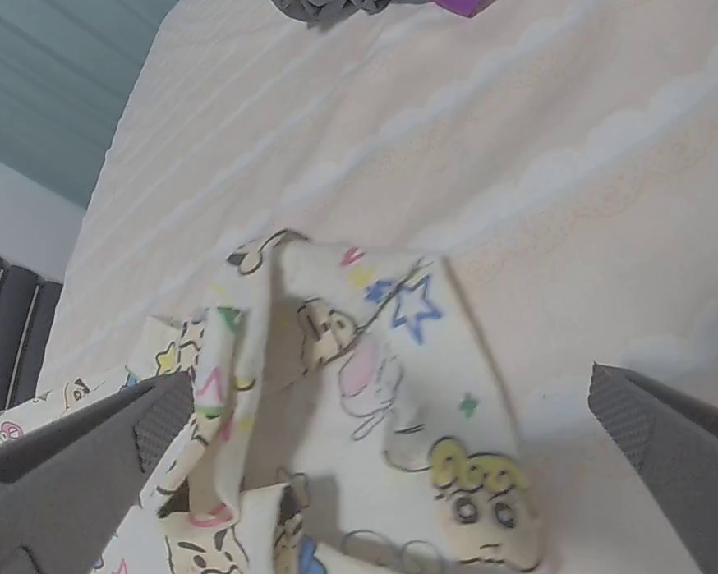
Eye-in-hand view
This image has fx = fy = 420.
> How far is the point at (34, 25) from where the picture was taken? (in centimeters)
121.6 centimeters, roughly.
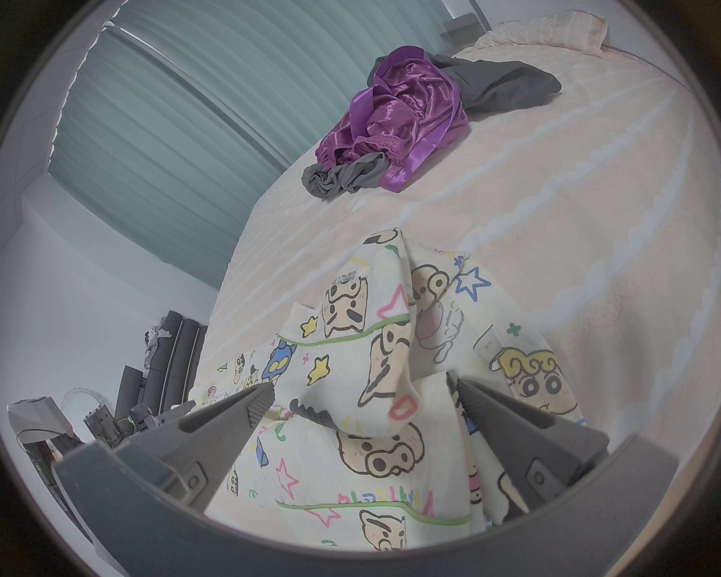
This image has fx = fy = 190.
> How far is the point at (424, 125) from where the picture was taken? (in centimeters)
18.9 centimeters, roughly.
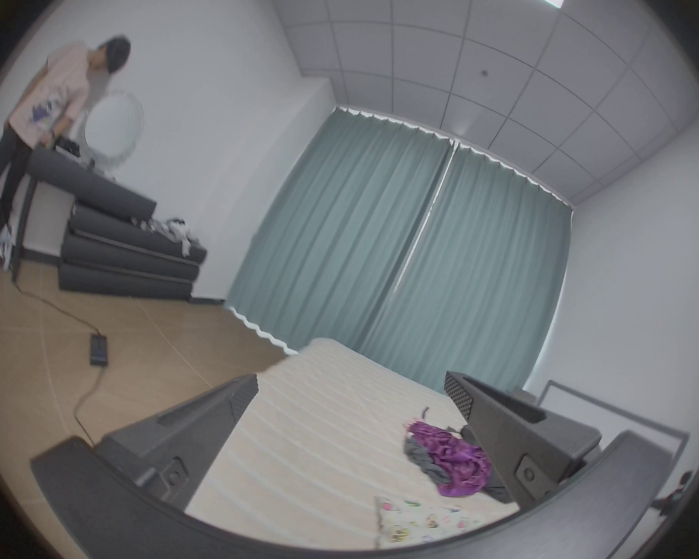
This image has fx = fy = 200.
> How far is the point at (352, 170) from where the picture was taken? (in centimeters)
201.1 centimeters, roughly.
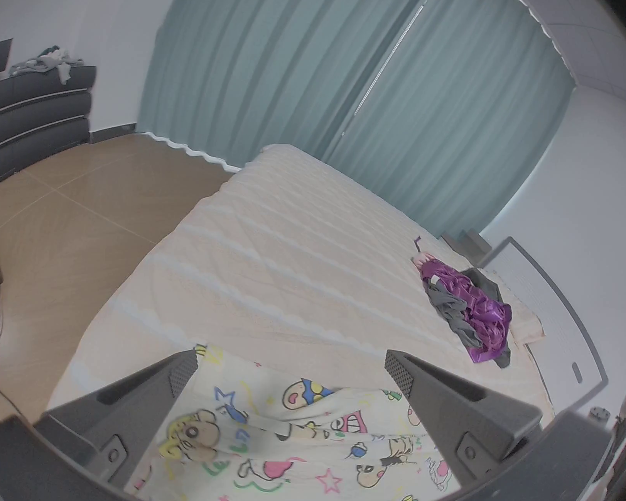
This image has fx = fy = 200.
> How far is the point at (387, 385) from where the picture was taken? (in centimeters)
22.6 centimeters, roughly.
